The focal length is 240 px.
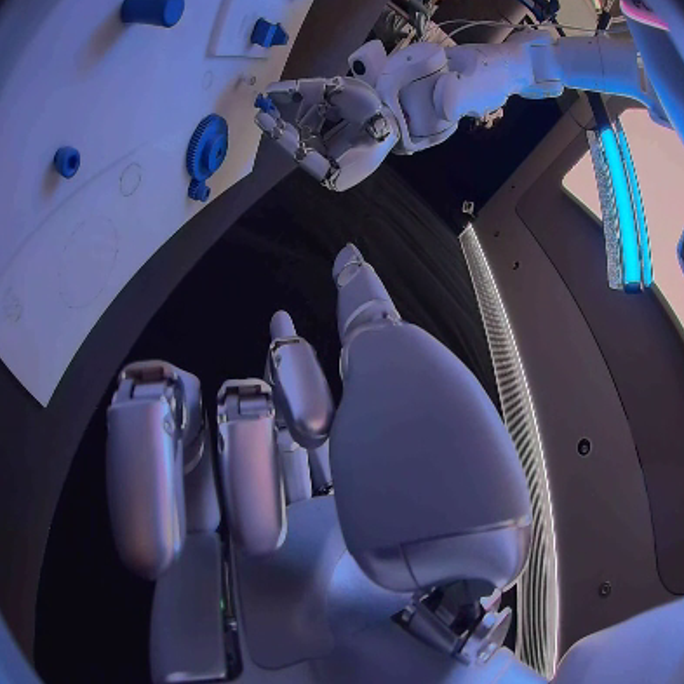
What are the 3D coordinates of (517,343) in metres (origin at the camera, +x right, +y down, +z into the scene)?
(1.491, -0.003, 1.654)

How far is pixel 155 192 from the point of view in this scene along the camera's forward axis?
0.167 meters

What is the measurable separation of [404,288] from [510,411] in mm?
1169

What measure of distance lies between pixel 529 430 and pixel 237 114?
1954 mm

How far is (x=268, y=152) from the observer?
41.2cm

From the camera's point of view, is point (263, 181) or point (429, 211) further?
point (429, 211)

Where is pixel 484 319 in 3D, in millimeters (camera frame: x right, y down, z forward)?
(1422, -193, 2077)

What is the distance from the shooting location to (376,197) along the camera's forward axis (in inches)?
65.03

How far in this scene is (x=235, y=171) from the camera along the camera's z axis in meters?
0.306

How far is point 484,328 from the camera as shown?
6.674ft

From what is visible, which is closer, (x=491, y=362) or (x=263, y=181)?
(x=263, y=181)

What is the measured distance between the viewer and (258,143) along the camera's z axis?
0.321 m

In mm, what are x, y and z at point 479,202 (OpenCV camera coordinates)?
(1884, -1569, 2703)

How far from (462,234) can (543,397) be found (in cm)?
221.3

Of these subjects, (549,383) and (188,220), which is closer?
(188,220)

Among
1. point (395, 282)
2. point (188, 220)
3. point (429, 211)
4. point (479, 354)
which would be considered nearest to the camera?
point (188, 220)

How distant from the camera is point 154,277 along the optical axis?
0.240 meters

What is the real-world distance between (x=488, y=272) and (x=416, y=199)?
102.8 centimetres

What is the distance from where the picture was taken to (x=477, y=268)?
2394mm

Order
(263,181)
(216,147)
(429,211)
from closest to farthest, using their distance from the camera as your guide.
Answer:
(216,147) < (263,181) < (429,211)

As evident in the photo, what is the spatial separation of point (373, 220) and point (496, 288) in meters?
1.519

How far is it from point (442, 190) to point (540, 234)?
4.255 ft

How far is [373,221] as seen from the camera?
1437 mm
